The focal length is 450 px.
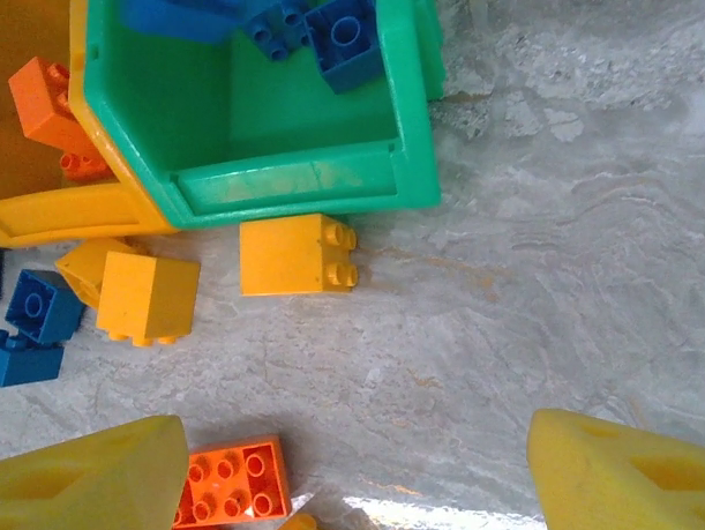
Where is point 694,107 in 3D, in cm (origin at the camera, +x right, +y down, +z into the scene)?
(12.6, -5.8, 16.5)

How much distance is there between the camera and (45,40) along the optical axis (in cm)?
26.7

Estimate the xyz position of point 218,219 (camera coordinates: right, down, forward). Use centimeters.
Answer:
(-5.8, -1.9, 19.4)

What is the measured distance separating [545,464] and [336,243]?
0.389 ft

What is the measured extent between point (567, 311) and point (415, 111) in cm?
9.8

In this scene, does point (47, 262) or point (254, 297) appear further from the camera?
point (47, 262)

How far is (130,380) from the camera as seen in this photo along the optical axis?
247 mm

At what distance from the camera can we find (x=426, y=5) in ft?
0.443

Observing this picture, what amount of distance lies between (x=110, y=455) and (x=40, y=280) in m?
0.217

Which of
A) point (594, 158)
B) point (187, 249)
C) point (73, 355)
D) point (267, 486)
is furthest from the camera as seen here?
point (73, 355)

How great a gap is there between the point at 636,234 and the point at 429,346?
0.297 ft

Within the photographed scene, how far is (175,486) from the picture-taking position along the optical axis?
0.293 feet

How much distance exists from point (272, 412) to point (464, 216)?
128 mm

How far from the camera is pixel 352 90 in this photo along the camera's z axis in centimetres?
21.0

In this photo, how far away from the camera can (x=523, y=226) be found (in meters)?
0.183

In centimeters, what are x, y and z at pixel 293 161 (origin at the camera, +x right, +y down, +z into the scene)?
(-2.2, -3.9, 16.9)

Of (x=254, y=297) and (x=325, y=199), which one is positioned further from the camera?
(x=254, y=297)

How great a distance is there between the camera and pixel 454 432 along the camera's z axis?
186 mm

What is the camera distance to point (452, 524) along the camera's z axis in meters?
0.183

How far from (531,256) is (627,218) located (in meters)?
0.037

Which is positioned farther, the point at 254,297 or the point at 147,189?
the point at 254,297

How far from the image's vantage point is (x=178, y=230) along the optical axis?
0.686 feet

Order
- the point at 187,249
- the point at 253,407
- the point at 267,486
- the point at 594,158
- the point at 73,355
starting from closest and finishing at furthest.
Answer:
the point at 594,158, the point at 267,486, the point at 253,407, the point at 187,249, the point at 73,355
